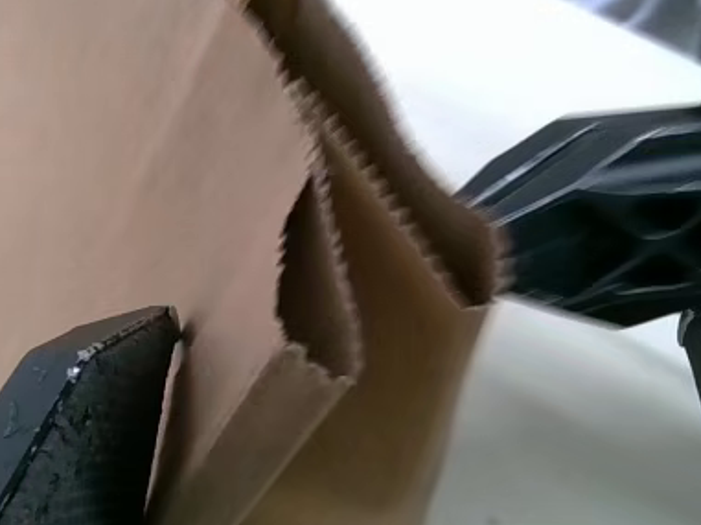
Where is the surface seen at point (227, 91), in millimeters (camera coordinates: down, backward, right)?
(-21, -90, -15)

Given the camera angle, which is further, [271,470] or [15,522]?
[271,470]

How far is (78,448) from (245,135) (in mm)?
40

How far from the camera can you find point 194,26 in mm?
96

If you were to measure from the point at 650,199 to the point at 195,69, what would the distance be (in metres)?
0.062

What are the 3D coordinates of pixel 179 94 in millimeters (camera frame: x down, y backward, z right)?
(-22, -98, -23)

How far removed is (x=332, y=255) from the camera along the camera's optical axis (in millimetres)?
77

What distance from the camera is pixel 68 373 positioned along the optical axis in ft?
0.223

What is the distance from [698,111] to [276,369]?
8.1cm

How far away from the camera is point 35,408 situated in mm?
64

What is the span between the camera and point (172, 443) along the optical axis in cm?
8.3

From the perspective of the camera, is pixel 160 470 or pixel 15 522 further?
pixel 160 470

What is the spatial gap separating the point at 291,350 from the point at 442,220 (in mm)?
27

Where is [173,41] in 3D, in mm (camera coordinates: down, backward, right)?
(-30, -100, -24)

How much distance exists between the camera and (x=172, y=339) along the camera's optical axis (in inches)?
3.47

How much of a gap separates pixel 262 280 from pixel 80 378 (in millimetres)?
21

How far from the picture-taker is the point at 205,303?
9.0cm

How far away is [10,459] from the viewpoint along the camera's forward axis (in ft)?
0.196

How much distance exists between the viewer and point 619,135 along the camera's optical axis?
3.96 inches
